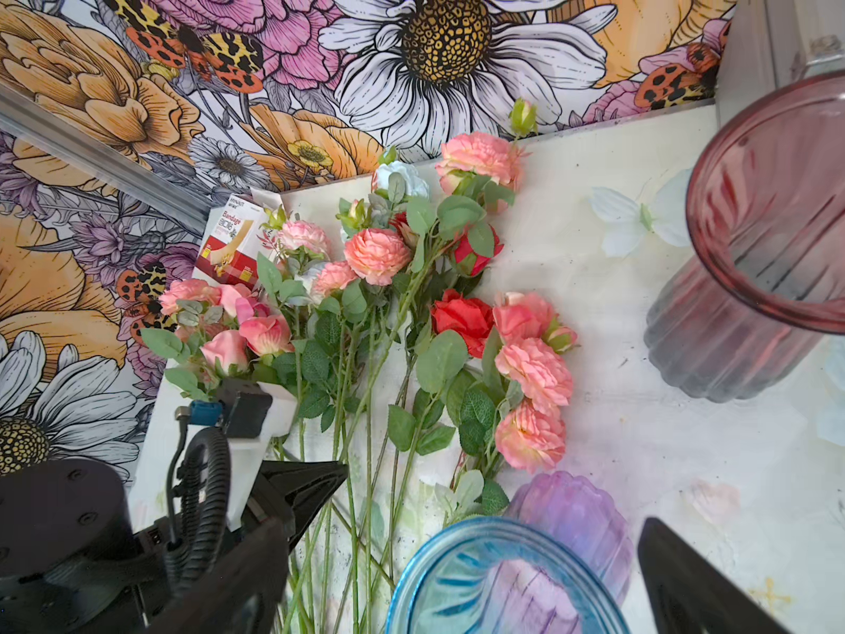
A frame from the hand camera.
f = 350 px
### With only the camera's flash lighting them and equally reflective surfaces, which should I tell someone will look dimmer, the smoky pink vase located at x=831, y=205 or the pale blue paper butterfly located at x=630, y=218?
The pale blue paper butterfly.

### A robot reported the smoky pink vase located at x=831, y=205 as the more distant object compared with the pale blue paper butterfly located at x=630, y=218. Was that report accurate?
No.

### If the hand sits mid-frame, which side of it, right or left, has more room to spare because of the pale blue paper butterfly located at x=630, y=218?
Left.

